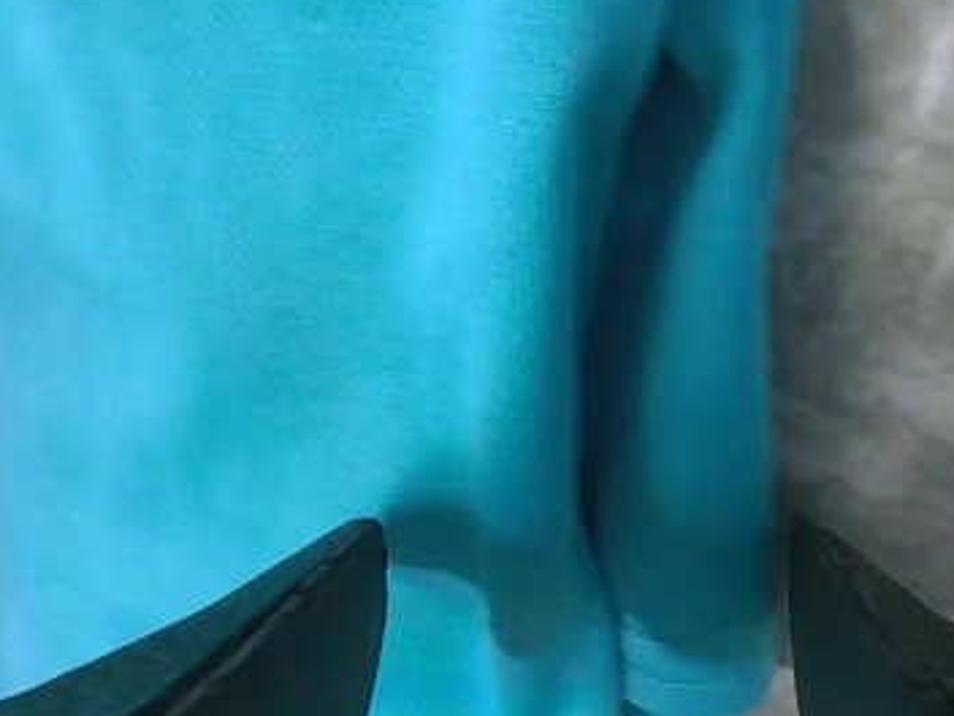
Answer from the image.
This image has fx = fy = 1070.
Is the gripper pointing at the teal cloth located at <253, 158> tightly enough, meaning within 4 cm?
no
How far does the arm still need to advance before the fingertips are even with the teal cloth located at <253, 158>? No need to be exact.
3 cm
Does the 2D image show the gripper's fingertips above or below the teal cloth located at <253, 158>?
below
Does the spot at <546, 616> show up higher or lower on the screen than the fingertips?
lower
